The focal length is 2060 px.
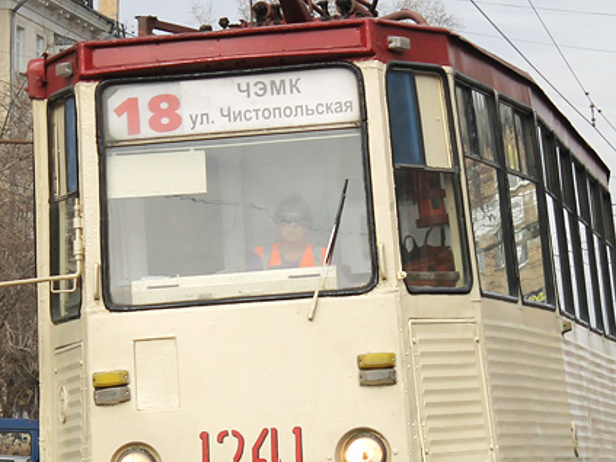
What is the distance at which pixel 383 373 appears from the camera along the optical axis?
974 cm

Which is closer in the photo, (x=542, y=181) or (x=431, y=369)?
(x=431, y=369)

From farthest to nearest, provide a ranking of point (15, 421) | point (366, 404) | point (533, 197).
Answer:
point (15, 421), point (533, 197), point (366, 404)

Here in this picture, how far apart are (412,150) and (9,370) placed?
37.7 meters

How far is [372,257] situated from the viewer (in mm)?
9964

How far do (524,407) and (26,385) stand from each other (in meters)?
38.5

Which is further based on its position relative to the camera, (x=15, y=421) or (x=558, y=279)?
(x=15, y=421)

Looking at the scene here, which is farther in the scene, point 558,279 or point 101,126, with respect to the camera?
point 558,279

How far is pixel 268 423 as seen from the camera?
9700 millimetres

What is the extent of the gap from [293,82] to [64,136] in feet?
3.98

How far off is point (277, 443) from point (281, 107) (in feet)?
5.51

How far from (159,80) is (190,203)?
648 millimetres

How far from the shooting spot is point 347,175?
10.1 meters

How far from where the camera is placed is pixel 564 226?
42.4 ft

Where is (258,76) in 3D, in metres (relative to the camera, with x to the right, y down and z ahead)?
(-0.24, -0.76, 10.16)

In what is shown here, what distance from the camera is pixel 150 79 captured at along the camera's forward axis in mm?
10249

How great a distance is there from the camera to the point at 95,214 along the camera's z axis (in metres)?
10.1

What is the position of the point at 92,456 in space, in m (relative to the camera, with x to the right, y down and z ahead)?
(-1.02, 1.07, 9.77)

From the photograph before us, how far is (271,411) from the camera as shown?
972 centimetres

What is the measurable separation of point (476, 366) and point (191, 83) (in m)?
1.98

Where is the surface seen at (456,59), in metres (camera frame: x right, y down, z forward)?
(0.76, -0.88, 10.57)

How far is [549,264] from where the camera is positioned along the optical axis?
39.5 ft

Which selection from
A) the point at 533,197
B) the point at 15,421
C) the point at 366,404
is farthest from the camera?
the point at 15,421
